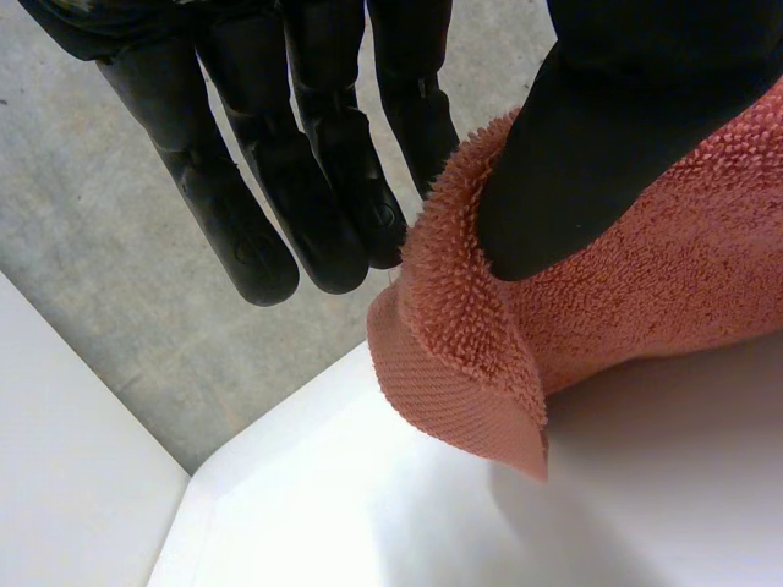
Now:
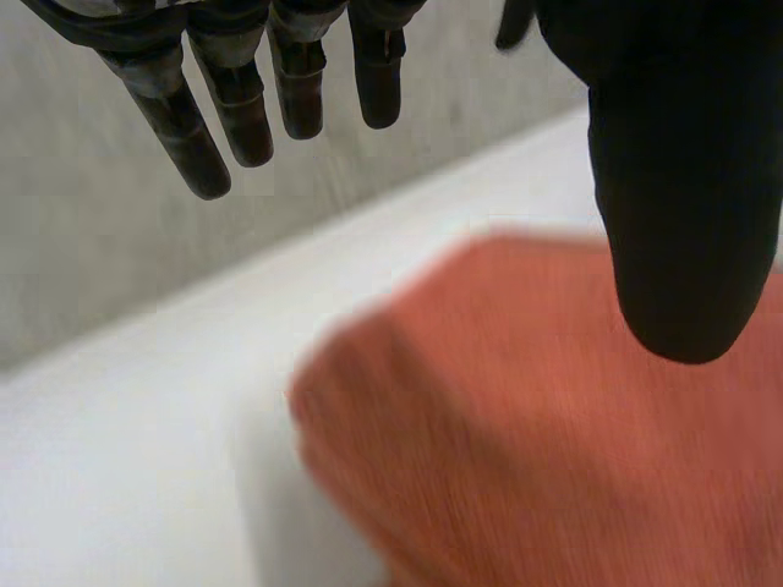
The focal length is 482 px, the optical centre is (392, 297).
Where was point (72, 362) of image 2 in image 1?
[304, 381]
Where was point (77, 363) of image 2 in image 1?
[309, 381]
